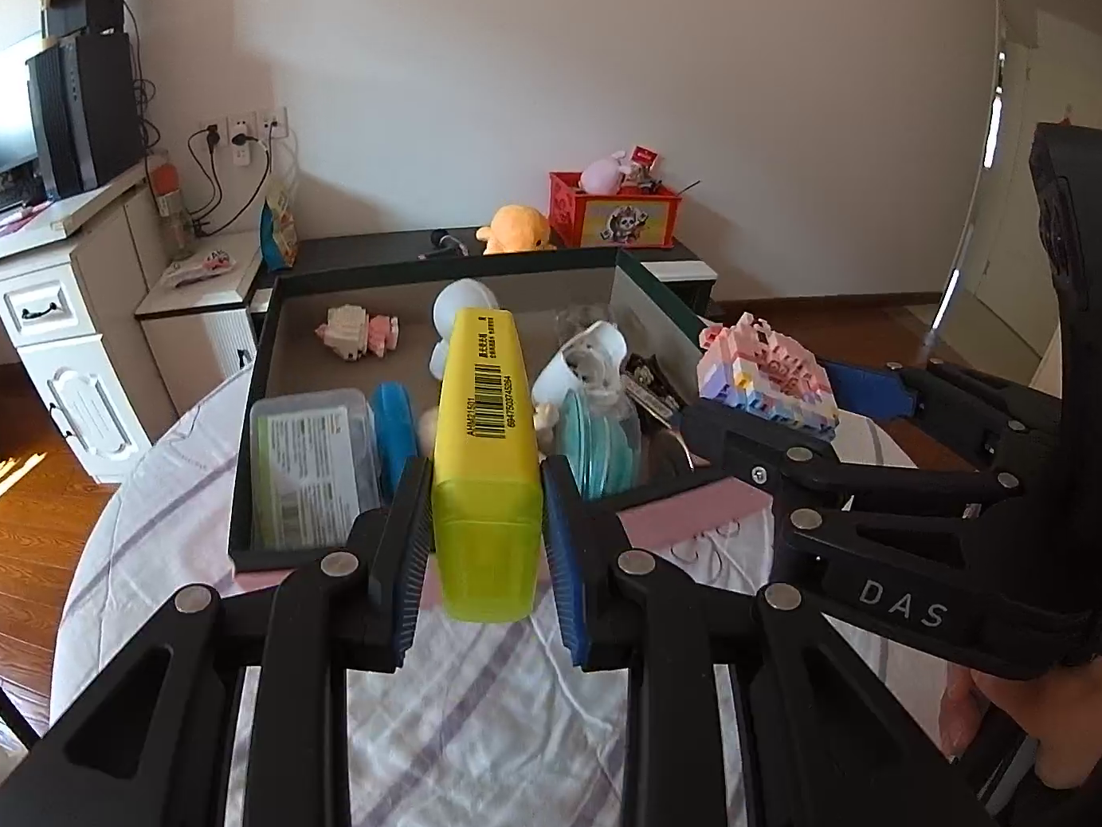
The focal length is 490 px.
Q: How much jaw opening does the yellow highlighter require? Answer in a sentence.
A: Width-wise, the yellow highlighter comes in at 24 mm.
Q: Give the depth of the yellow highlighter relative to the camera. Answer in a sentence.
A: Looking through the camera, the yellow highlighter is about 104 mm away.
